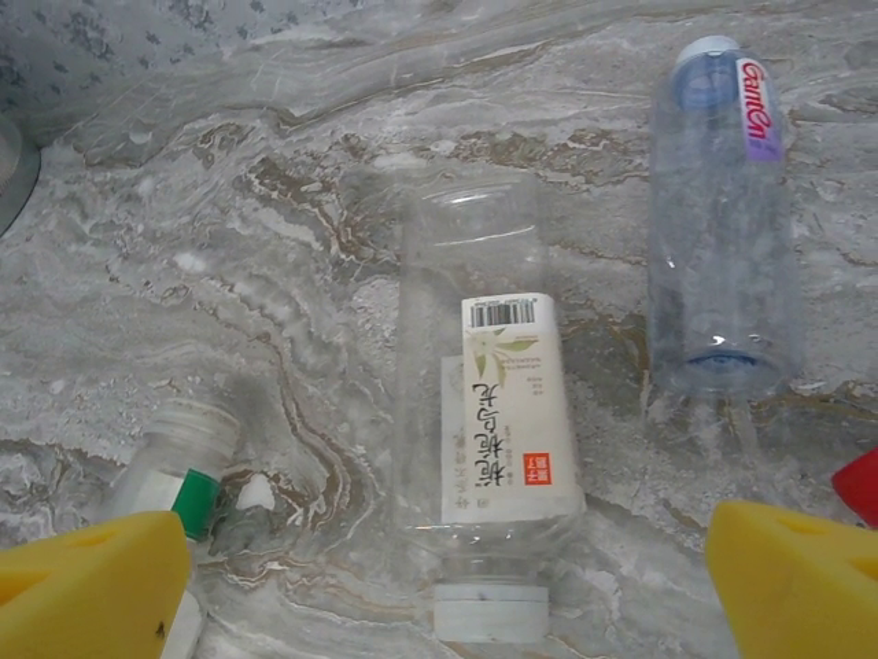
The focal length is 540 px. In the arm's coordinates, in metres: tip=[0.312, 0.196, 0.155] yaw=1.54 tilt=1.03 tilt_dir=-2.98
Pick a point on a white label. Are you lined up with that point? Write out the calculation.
White label: at (508, 438)
Where the gripper would land if it went straight down: (544, 594)
Gap right in the image ≈ -0.004 m
Gap up in the image ≈ 0.049 m
Image right, in the arm's axes = (cos(yaw), sin(yaw)) = (cos(1.54), sin(1.54)) = (0.031, 1.000)
Image up, in the arm's axes = (-sin(yaw), cos(yaw)) = (-1.000, 0.031)
Move = gap right × image right + gap up × image up = -0.004 × (0.031, 1.000) + 0.049 × (-1.000, 0.031) = (-0.049, -0.002) m
Target = tip + move = (0.312, 0.196) + (-0.049, -0.002) = (0.263, 0.194) m
Length of the move = √((-0.049)² + (-0.002)²) = 0.049 m
Lined up (within 0.02 m)? 0.049 ≥ 0.02, so no
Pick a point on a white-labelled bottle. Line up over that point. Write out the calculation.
White-labelled bottle: at (489, 497)
Where the gripper would land if it went straight down: (544, 594)
Gap right in the image ≈ -0.013 m
Gap up in the image ≈ 0.029 m
Image right, in the arm's axes = (cos(yaw), sin(yaw)) = (cos(1.54), sin(1.54)) = (0.031, 1.000)
Image up, in the arm's axes = (-sin(yaw), cos(yaw)) = (-1.000, 0.031)
Move = gap right × image right + gap up × image up = -0.013 × (0.031, 1.000) + 0.029 × (-1.000, 0.031) = (-0.029, -0.012) m
Target = tip + move = (0.312, 0.196) + (-0.029, -0.012) = (0.283, 0.184) m
Length of the move = √((-0.029)² + (-0.012)²) = 0.031 m
Already lined up (within 0.02 m)? 0.031 ≥ 0.02, so no
